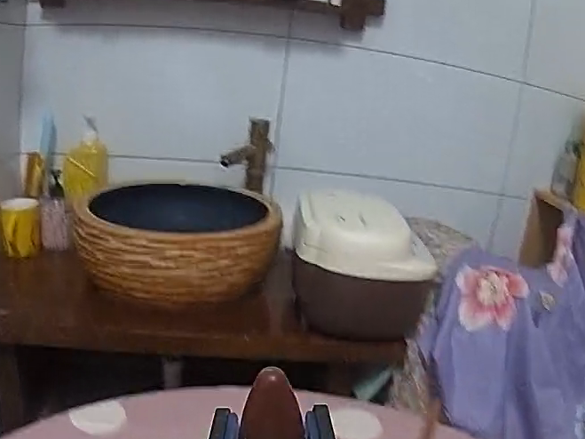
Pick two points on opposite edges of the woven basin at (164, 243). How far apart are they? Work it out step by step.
Real size: about 34.2 cm
Edge pixels: (76, 244), (278, 244)
Size in pixels = 278 - 76 = 202 px
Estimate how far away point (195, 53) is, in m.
1.111
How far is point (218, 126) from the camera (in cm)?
118.1
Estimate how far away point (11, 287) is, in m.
0.922
